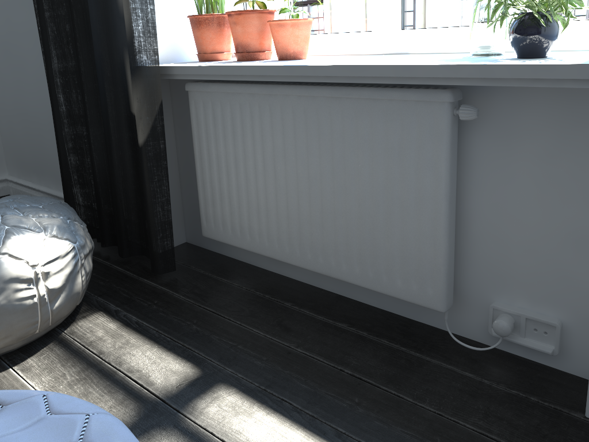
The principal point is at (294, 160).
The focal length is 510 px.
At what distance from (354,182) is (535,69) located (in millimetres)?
583

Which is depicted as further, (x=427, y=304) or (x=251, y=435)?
(x=427, y=304)

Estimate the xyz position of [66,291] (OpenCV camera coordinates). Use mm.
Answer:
(-688, 395, 1527)

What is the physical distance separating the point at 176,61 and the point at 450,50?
1.07m

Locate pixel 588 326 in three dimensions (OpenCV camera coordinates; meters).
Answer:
(0.70, 0.39, 1.21)

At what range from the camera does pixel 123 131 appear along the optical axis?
1.89m

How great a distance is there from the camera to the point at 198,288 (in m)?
1.79

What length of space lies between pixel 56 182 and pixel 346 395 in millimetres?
2046

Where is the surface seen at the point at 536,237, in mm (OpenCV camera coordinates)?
(593, 188, 1242)

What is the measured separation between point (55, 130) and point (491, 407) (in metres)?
1.87

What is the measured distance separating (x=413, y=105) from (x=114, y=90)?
1124 millimetres

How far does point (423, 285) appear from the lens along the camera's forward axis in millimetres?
1370

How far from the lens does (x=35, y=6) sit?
6.91ft

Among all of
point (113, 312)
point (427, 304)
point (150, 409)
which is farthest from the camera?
point (113, 312)

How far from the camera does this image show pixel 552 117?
3.81 feet

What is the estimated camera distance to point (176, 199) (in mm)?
2146

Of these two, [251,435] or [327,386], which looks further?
[327,386]

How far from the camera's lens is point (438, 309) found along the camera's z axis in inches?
53.4

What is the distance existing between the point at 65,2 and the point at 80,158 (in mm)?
627

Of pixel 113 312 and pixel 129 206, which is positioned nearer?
pixel 113 312

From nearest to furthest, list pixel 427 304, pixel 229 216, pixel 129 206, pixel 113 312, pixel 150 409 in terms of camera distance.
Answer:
pixel 150 409 → pixel 427 304 → pixel 113 312 → pixel 229 216 → pixel 129 206

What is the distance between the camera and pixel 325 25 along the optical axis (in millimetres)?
1953

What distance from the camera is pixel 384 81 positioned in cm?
126
